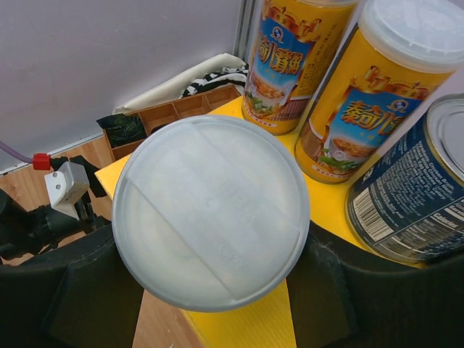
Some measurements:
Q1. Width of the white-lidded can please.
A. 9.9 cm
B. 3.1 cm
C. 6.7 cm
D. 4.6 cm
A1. C. 6.7 cm

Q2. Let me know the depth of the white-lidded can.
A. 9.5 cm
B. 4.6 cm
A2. A. 9.5 cm

